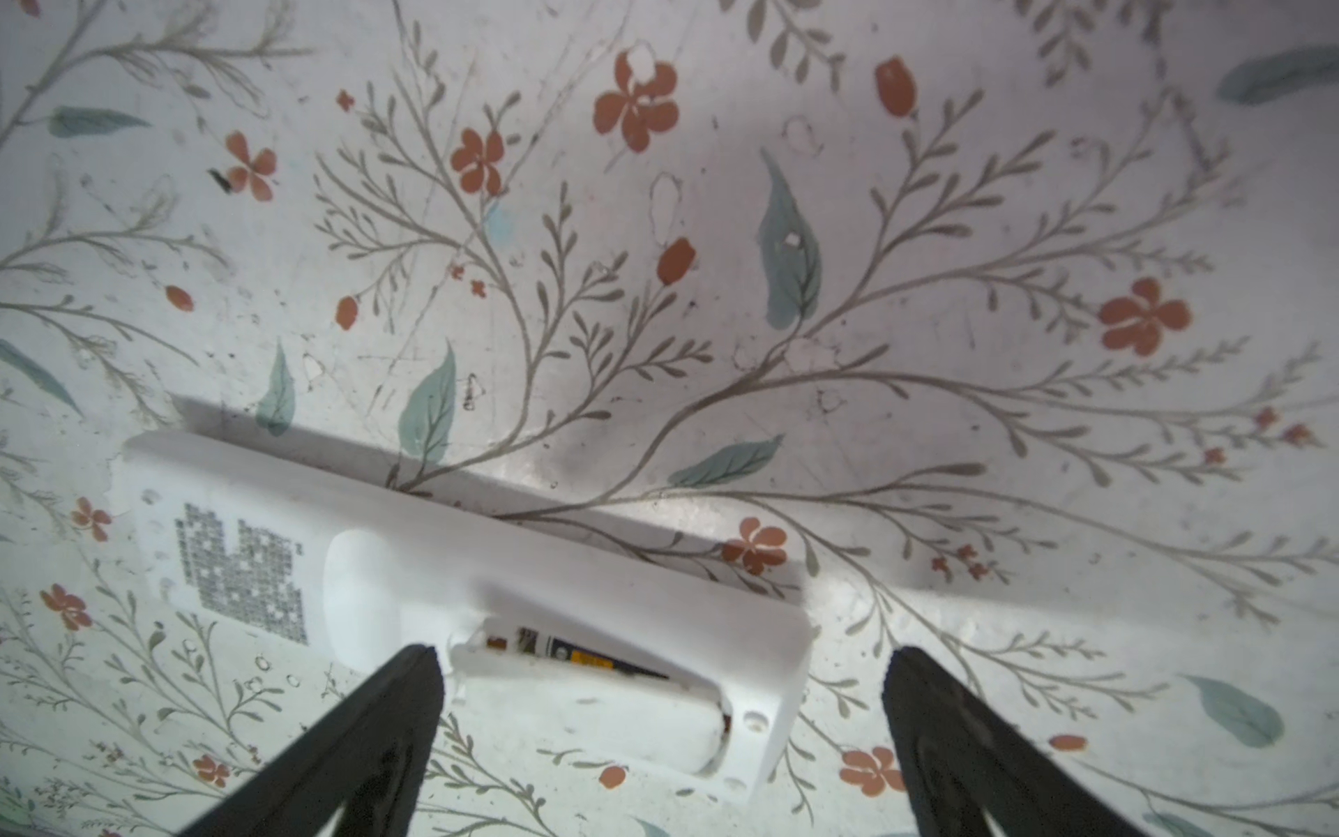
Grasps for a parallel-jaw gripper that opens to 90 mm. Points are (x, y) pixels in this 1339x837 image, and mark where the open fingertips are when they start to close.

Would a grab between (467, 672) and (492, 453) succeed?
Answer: Yes

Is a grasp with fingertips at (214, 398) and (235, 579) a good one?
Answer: No

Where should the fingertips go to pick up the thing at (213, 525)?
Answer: [[462, 654], [469, 471]]

